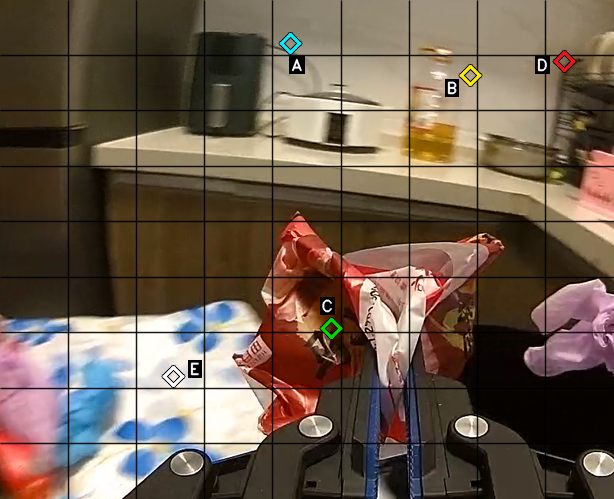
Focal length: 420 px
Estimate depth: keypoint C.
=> 13.9 cm.
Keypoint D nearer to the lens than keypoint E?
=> No.
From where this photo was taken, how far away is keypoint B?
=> 123.6 cm.
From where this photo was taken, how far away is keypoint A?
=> 125.1 cm.
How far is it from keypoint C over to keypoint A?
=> 131.7 cm.
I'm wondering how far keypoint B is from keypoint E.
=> 129.0 cm.
